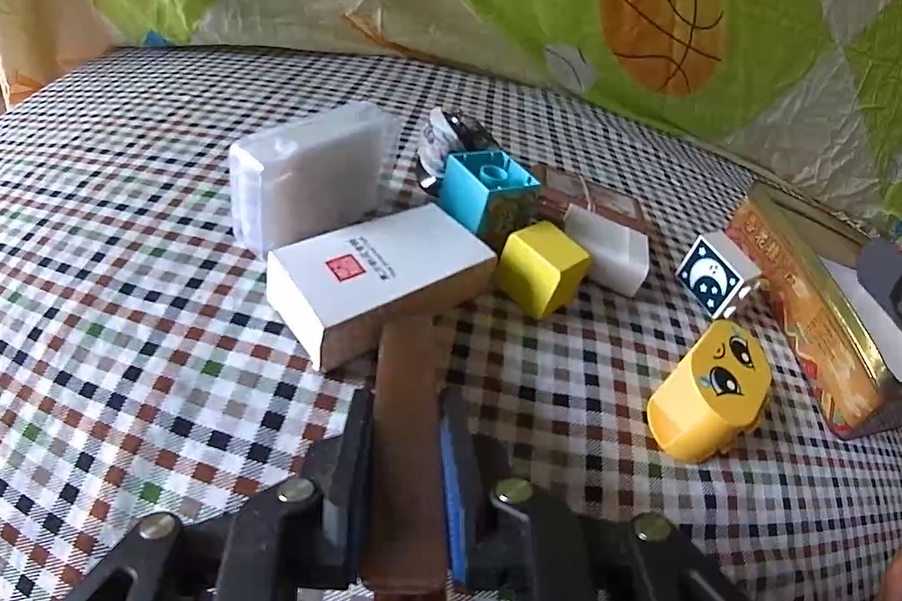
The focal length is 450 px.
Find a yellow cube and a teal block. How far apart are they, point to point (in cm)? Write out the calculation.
Yellow cube: at (542, 267), depth ≈ 17.6 cm
Teal block: at (488, 188), depth ≈ 18.8 cm
Difference across the image ≈ 3.9 cm
Depth difference = 18.8 − 17.6 = 1.2 cm
Straight-line distance = √(difference across the image² + depth difference²) = √(3.9² + 1.2²) = 4.1 cm
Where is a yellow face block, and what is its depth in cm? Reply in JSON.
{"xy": [710, 394], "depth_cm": 13.3}
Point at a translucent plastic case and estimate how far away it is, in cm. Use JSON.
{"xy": [307, 170], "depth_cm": 17.1}
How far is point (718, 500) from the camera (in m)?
0.133
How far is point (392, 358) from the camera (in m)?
0.127
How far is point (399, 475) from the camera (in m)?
0.097
